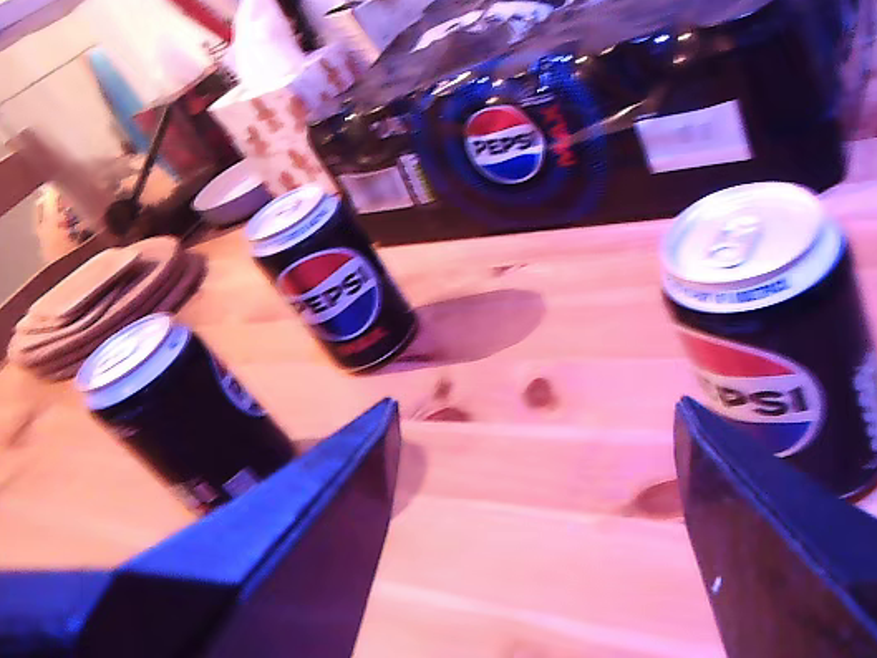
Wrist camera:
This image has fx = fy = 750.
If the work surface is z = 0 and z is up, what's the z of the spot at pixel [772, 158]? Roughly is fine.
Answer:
3 cm
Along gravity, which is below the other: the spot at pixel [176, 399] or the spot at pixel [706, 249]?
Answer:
the spot at pixel [176, 399]
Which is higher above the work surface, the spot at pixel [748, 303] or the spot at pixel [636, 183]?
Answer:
the spot at pixel [748, 303]
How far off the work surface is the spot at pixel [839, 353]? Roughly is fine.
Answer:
8 cm
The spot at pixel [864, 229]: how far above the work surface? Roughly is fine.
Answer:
0 cm
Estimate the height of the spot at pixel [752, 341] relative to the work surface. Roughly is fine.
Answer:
9 cm
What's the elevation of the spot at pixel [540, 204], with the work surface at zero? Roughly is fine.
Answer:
2 cm
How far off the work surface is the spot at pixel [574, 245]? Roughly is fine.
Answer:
0 cm
